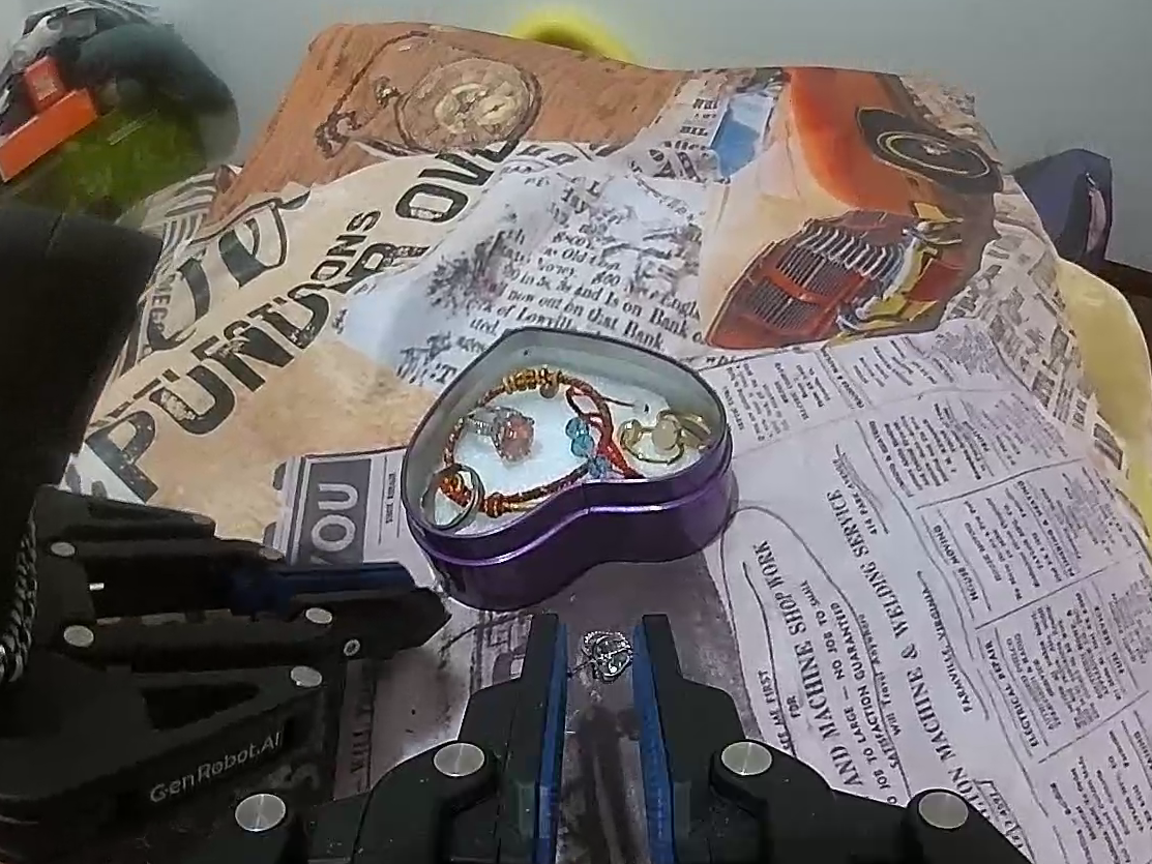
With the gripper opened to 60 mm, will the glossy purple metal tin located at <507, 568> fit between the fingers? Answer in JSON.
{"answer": false}
